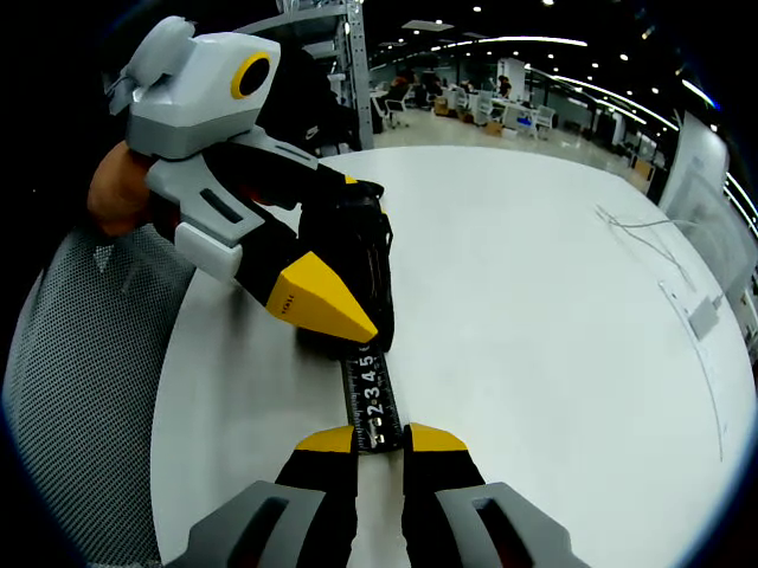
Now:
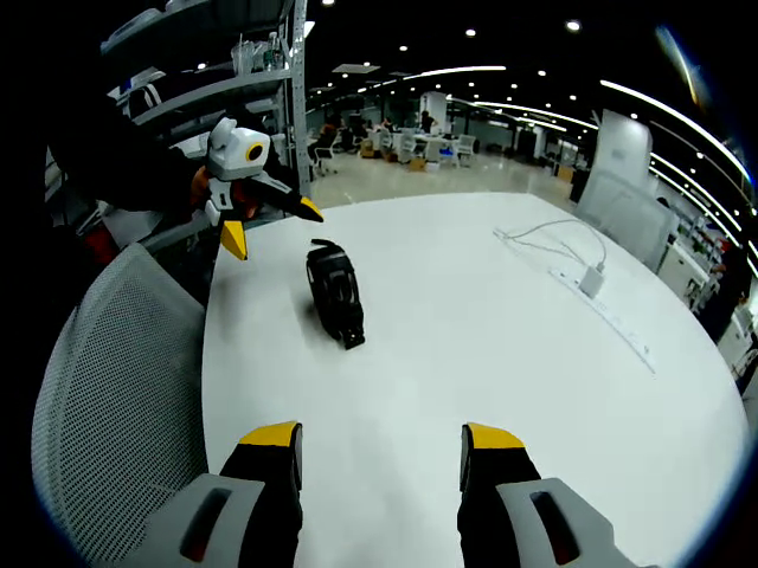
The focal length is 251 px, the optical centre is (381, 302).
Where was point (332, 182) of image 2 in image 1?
[402, 136]
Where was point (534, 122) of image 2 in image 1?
[614, 108]
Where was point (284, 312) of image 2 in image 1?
hidden
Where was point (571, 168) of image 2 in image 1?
[649, 164]
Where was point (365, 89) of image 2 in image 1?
[439, 48]
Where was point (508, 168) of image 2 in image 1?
[586, 150]
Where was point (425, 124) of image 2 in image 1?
[503, 90]
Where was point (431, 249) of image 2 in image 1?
[522, 219]
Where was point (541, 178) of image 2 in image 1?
[619, 167]
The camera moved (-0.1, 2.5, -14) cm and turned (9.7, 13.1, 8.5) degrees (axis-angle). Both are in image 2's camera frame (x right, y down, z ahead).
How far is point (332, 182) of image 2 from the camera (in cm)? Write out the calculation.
In image 1: (402, 136)
Lens distortion: too large to triangulate
Depth ≈ 320.1 cm
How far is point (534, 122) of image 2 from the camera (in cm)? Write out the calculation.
In image 1: (614, 108)
Lens distortion: too large to triangulate
Depth ≈ 366.8 cm
